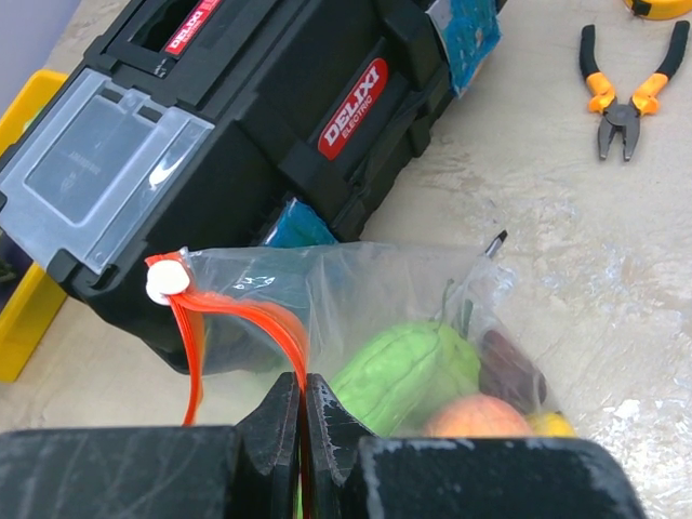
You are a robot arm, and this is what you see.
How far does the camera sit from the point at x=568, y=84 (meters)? 0.433
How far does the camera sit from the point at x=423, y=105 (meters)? 0.351
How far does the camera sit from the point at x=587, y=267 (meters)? 0.368
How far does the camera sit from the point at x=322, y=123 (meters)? 0.299
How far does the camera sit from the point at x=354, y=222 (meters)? 0.337
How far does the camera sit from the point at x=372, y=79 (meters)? 0.317
